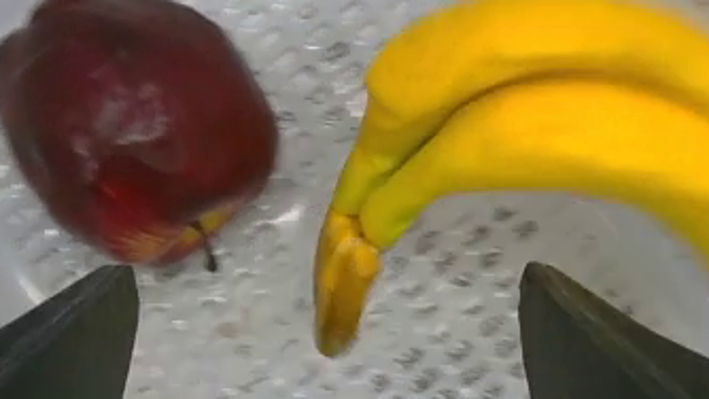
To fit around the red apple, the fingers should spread 86mm.
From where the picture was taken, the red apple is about 226mm away.
